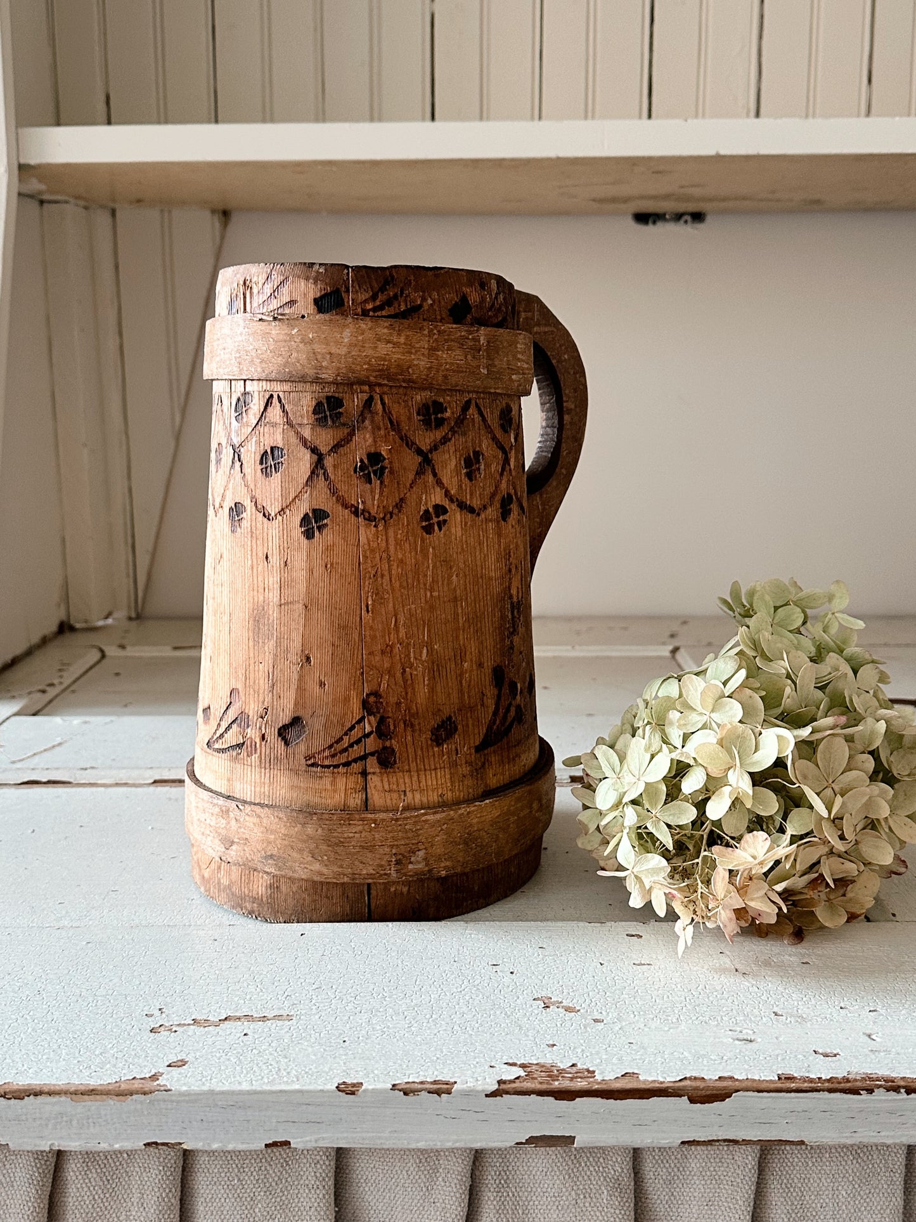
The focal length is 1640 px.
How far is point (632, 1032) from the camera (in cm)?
56.2
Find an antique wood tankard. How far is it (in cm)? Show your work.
Pixel: (376, 590)
Edge pixels: (357, 918), (396, 267)
Apparent span = √((396 - 357)² + (918 - 267)²) = 652 px
Real span ≈ 24.2 cm
Distance from the camera = focal length · real span / apparent span = 1640 · 24.2 / 652 = 60.9 cm
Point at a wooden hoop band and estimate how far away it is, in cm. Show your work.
Pixel: (371, 834)
Edge pixels: (192, 841), (548, 822)
Apparent span = √((548 - 192)² + (841 - 822)²) = 357 px
Real span ≈ 13.4 cm
Distance from the camera = focal length · real span / apparent span = 1640 · 13.4 / 357 = 61.6 cm
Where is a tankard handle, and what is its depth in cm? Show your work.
Pixel: (554, 416)
Edge pixels: (532, 569), (540, 299)
Apparent span = √((540 - 532)² + (569 - 299)²) = 270 px
Real span ≈ 11.1 cm
Distance from the camera = focal length · real span / apparent span = 1640 · 11.1 / 270 = 67.4 cm
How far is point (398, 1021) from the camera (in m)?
0.565
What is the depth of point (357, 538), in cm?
60.0
